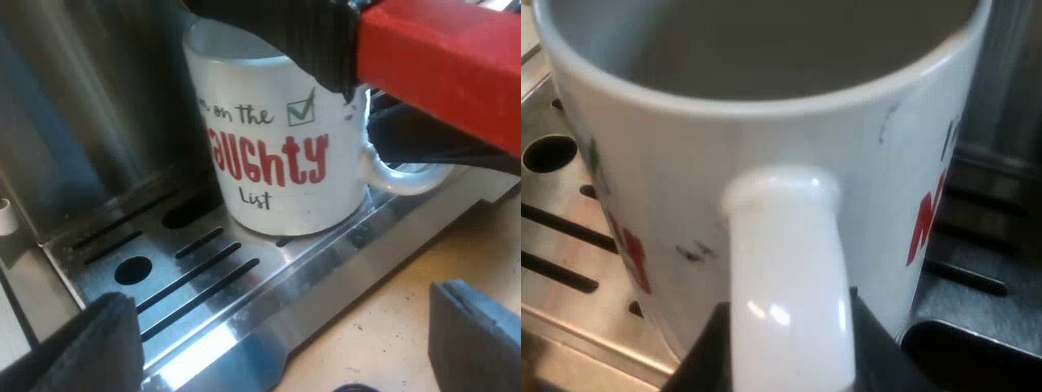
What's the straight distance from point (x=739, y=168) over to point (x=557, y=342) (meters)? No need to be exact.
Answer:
Best guess: 0.10 metres.
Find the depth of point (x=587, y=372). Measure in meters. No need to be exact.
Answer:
Roughly 0.17 metres.
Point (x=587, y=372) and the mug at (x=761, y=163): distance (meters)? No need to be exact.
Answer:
My estimate is 0.10 metres.
